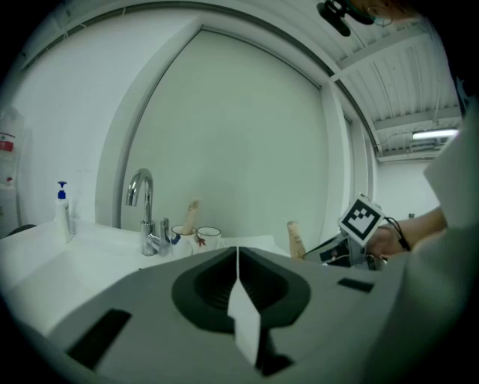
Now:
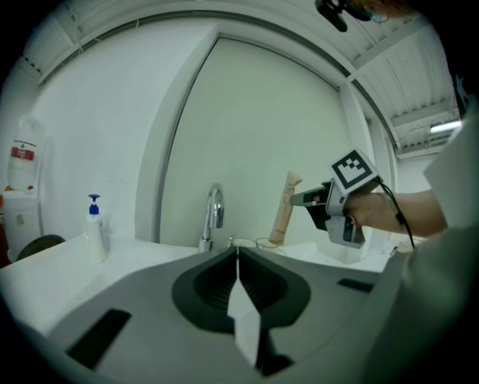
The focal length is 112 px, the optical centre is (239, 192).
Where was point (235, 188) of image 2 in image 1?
[192, 177]
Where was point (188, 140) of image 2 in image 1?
[151, 129]
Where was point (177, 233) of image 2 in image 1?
[136, 219]
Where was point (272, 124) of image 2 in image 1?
[239, 114]
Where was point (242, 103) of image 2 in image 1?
[210, 93]
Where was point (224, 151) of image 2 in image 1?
[184, 139]
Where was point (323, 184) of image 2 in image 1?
moved
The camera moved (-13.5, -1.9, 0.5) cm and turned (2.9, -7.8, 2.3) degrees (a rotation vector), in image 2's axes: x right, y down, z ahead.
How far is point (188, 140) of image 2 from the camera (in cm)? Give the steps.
In image 1: (151, 129)
Lens distortion: too large to triangulate
Depth by eye ≈ 49.2 cm
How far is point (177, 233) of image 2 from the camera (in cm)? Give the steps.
In image 1: (136, 219)
Lens distortion: too large to triangulate
Depth by eye ≈ 46.3 cm
